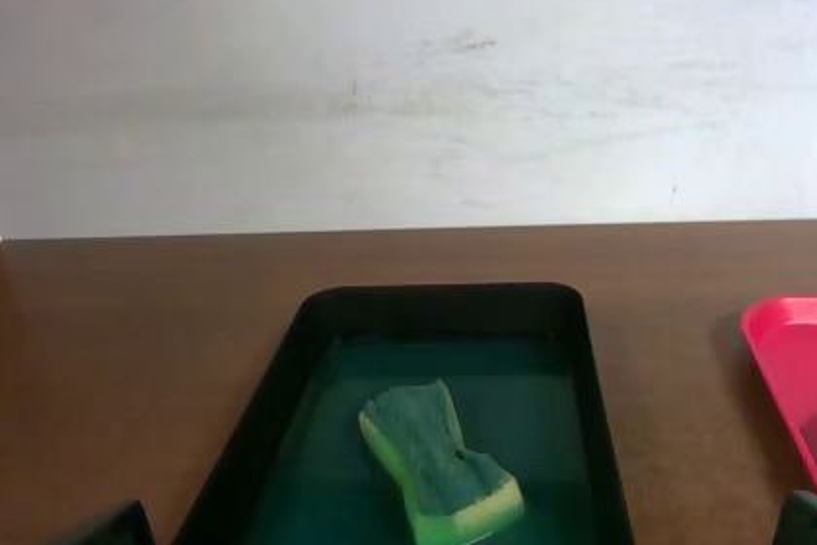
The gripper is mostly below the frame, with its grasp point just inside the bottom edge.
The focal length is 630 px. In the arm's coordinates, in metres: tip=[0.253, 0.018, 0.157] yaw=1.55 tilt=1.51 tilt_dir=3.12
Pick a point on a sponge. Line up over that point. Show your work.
Sponge: at (438, 466)
Where the gripper would land: below the image
Error right in the image ≈ -0.020 m
Error up in the image ≈ 0.163 m
Image right, in the arm's axes = (cos(yaw), sin(yaw)) = (cos(1.55), sin(1.55)) = (0.021, 1.000)
Image up, in the arm's axes = (-sin(yaw), cos(yaw)) = (-1.000, 0.021)
Move = error right × image right + error up × image up = -0.020 × (0.021, 1.000) + 0.163 × (-1.000, 0.021) = (-0.163, -0.017) m
New position = tip + move = (0.253, 0.018) + (-0.163, -0.017) = (0.090, 0.001) m
Length of the move = √((-0.163)² + (-0.017)²) = 0.164 m
Already lined up (within 0.02 m)? 0.164 ≥ 0.02, so no
